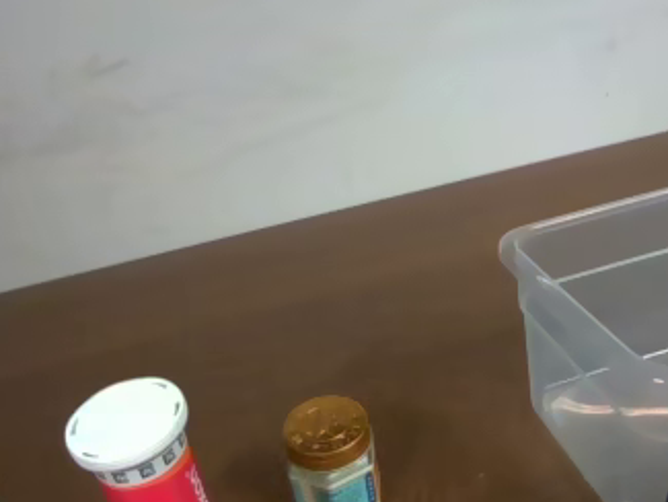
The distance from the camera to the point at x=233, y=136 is 595 millimeters.
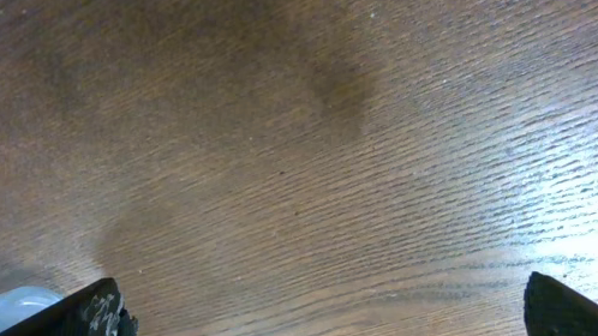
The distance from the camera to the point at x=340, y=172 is 151 millimeters.
